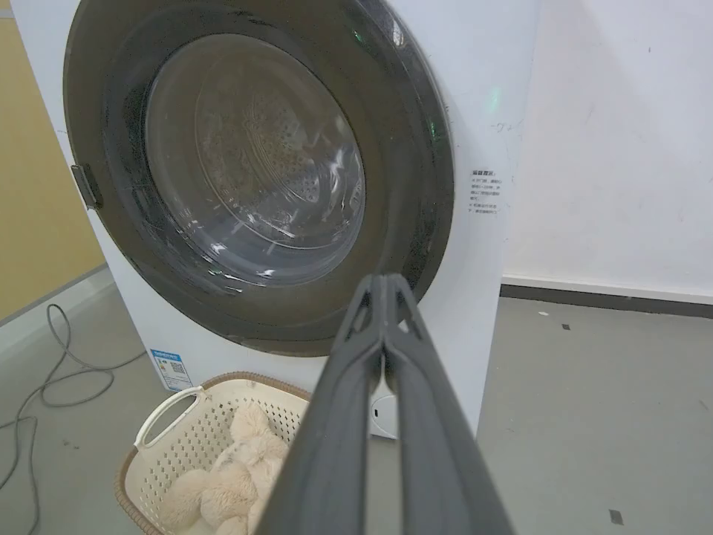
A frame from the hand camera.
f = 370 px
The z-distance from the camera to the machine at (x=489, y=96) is 31.9 cm.
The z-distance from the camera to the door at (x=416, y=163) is 33.0 cm.
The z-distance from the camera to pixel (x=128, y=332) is 97.8 cm.
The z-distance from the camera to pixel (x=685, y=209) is 73.7 cm.
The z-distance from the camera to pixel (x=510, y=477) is 56.6 cm.
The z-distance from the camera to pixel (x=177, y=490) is 51.3 cm.
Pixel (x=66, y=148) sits 50.1 cm from the camera.
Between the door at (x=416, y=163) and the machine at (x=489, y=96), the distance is 8.9 cm.
